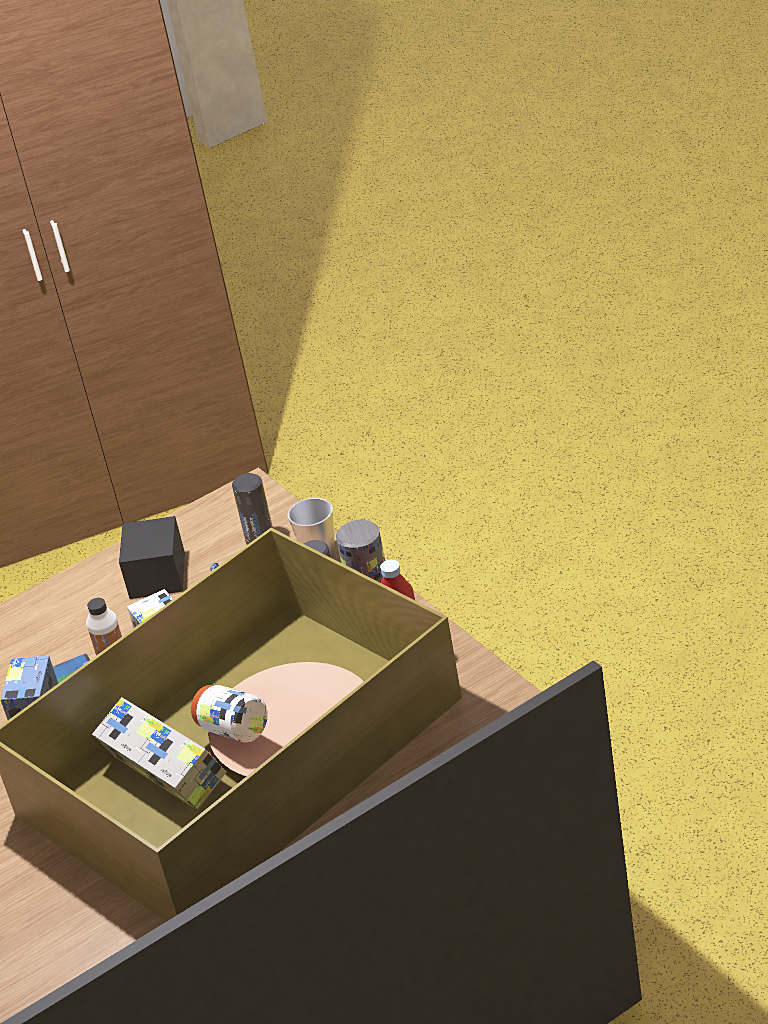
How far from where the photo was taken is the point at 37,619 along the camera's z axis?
12.097 feet

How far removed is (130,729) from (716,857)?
116.9cm

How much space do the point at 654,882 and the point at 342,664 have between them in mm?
775

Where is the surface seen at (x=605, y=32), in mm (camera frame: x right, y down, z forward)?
(682, -1477, 6555)

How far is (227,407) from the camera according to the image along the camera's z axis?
4.84 m

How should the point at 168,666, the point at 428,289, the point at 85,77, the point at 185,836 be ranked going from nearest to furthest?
the point at 185,836 → the point at 168,666 → the point at 85,77 → the point at 428,289

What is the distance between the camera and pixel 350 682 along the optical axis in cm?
340.3

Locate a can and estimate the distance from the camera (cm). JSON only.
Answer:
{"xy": [361, 547], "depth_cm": 353.9}

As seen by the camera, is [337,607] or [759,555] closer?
[337,607]

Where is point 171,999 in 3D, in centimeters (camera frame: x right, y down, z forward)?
(-29.2, 67.1, 293.0)

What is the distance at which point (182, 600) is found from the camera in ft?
11.18

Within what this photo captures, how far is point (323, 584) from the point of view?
11.404 ft

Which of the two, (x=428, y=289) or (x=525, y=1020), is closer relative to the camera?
(x=525, y=1020)

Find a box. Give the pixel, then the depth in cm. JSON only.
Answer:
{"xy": [159, 753], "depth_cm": 324.5}

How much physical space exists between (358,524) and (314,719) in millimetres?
379

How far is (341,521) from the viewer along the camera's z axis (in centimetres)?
480.0

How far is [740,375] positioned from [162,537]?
1.84 meters

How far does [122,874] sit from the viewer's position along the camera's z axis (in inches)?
122.37

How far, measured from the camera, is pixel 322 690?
3.41 meters
